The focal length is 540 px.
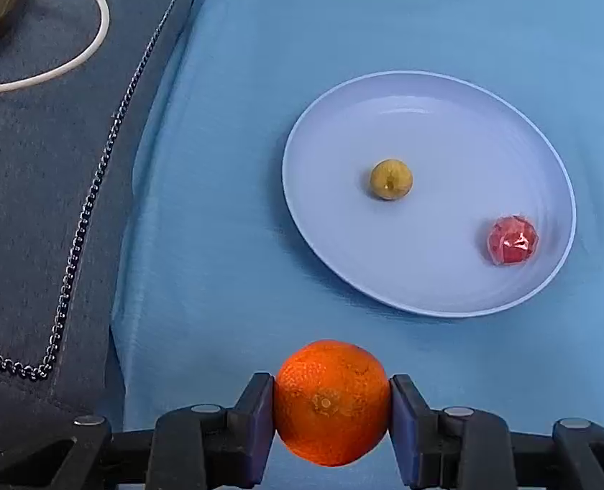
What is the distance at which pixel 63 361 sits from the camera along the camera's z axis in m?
0.244

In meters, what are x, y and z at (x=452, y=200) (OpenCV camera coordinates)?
(0.103, -0.031, 0.355)

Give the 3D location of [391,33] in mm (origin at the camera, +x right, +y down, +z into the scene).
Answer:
(79, -192, 453)

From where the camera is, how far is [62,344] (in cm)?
24.7

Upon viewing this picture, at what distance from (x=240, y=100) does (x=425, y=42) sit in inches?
7.09

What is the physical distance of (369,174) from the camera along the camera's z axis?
14.26 inches

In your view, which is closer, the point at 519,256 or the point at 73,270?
the point at 73,270

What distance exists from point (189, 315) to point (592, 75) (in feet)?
1.374

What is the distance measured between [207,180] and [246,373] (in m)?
0.135

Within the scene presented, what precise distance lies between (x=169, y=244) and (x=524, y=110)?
302 millimetres

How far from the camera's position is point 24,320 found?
229mm

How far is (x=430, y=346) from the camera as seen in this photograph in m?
0.305

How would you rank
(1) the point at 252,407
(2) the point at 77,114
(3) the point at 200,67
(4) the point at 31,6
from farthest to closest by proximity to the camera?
(3) the point at 200,67 → (2) the point at 77,114 → (4) the point at 31,6 → (1) the point at 252,407

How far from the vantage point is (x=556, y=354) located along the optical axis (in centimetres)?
30.3

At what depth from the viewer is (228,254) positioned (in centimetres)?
33.1

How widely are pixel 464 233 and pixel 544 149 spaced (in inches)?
3.74

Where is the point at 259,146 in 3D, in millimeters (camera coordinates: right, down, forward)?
(-30, -70, 375)

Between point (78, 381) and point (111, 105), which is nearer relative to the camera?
point (78, 381)

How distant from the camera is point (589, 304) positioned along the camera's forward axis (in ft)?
1.051

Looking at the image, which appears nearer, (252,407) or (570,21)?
(252,407)

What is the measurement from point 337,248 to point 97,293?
14.8 centimetres

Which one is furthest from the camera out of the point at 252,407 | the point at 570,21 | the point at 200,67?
the point at 570,21

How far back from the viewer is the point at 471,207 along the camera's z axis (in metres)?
0.352
